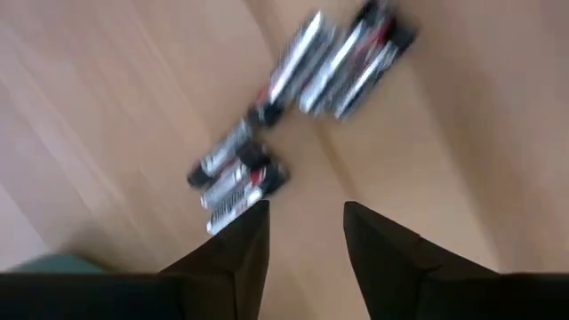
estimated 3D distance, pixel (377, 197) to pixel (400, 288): 6.8 centimetres.
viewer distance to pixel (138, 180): 16.0 centimetres.
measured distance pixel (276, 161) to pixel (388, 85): 6.0 centimetres.
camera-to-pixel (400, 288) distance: 7.1 centimetres.
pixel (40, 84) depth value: 15.6 centimetres.
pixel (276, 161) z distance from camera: 13.8 centimetres.
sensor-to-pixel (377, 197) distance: 13.6 centimetres.
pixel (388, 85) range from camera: 12.3 centimetres.
